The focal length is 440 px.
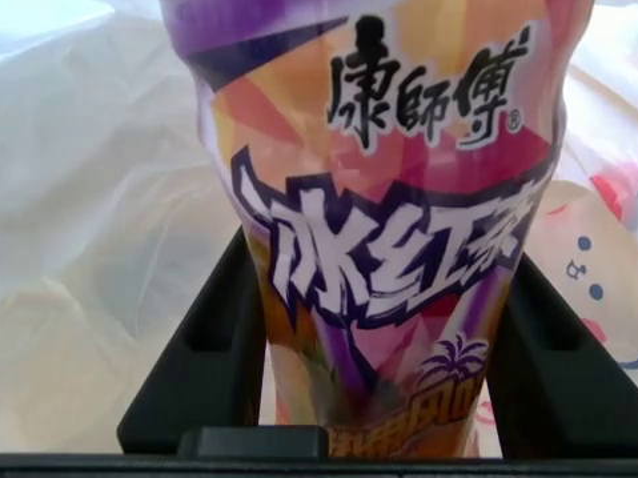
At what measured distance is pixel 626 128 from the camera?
166mm

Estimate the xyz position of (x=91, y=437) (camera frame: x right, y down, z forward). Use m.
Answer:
(-0.086, 0.075, 0.168)

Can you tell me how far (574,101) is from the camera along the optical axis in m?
0.174

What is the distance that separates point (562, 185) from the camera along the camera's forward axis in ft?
0.593

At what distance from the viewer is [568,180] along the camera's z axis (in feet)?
0.587

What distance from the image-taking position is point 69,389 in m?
0.173

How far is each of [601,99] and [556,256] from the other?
6.7cm

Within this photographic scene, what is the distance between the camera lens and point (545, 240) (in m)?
0.190

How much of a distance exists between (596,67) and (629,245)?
72 millimetres

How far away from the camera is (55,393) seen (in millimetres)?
173

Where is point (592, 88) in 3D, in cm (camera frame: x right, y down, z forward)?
(11.0, -6.1, 16.9)

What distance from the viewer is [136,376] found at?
0.612 ft

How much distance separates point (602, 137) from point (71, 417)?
235 millimetres

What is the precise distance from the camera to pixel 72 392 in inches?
6.81

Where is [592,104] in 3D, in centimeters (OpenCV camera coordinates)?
(11.1, -5.5, 17.1)
